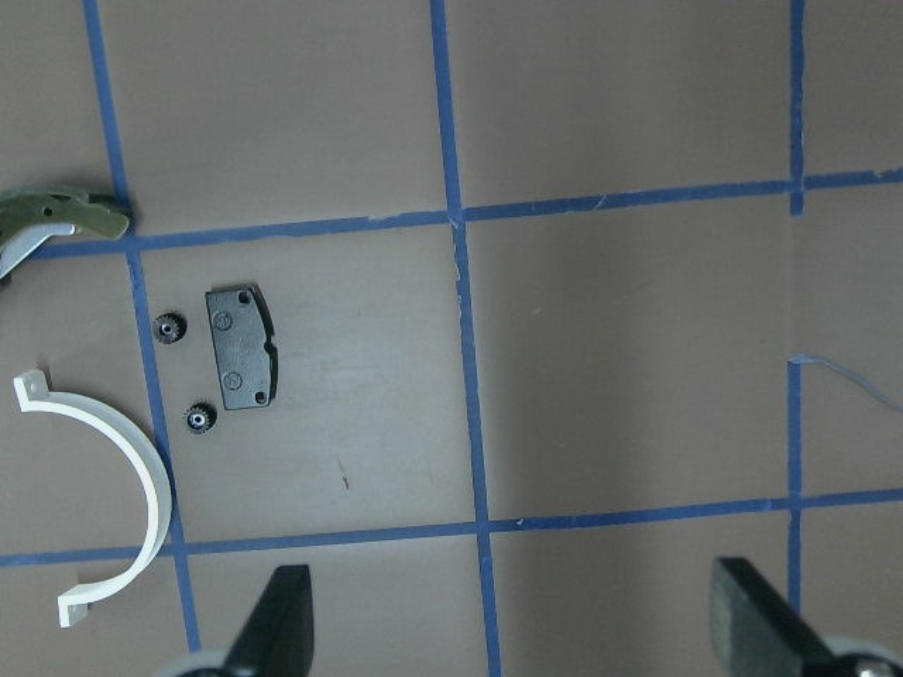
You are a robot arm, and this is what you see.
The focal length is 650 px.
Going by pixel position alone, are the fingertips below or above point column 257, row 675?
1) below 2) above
2) above
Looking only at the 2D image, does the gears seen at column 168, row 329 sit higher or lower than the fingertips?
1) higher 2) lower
1) higher
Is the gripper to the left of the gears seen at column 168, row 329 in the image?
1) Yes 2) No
2) No
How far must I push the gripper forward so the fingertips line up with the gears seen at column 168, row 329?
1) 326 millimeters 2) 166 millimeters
1) 326 millimeters
